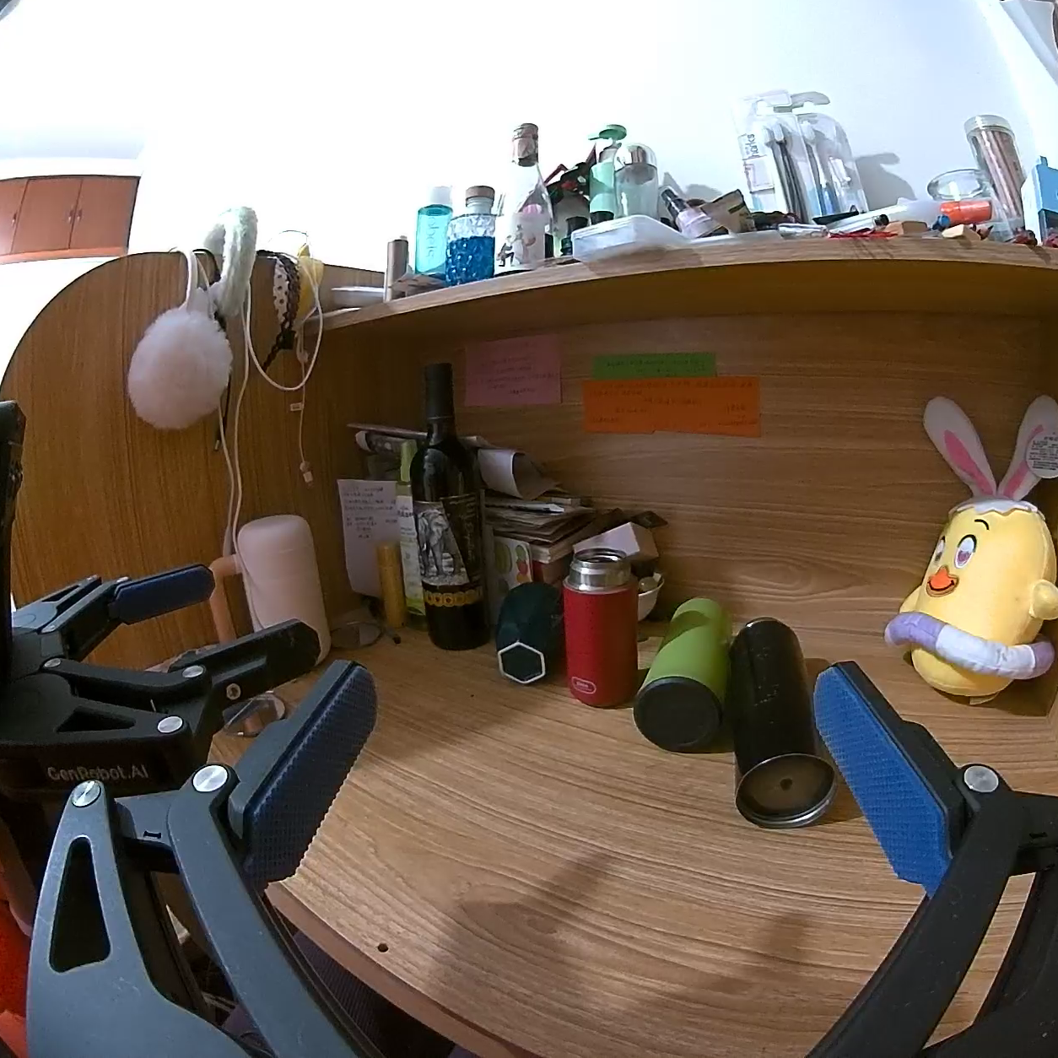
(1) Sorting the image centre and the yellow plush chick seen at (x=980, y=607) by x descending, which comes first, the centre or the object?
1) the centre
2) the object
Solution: 2) the object
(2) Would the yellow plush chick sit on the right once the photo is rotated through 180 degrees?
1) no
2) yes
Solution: 1) no
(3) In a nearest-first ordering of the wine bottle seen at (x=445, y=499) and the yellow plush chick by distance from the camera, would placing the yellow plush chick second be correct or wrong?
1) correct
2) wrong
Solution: 2) wrong
